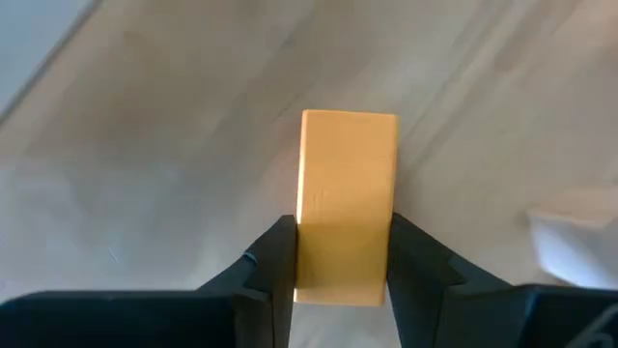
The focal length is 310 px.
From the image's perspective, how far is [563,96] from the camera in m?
0.121

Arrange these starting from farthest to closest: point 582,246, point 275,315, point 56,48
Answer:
point 582,246
point 56,48
point 275,315

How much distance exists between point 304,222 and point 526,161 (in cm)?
9.3

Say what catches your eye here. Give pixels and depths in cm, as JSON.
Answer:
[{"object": "orange block", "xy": [349, 165], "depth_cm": 9.2}]

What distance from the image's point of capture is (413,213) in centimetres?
11.7

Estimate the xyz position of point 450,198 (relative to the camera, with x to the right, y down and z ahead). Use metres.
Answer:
(0.053, 0.008, 0.118)

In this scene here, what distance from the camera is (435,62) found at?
0.115 meters

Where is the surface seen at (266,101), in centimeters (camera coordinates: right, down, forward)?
(-1.6, -2.6, 10.9)

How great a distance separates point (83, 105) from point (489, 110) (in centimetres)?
14.5

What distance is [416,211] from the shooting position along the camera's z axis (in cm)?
11.7

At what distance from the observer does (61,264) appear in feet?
0.346

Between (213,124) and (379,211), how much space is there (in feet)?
0.205

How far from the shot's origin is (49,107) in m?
0.103

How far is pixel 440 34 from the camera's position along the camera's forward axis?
0.115 m

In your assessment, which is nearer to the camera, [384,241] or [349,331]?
[384,241]

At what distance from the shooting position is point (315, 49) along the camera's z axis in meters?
0.110

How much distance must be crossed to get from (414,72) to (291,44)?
46 mm

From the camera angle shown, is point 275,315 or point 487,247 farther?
point 487,247
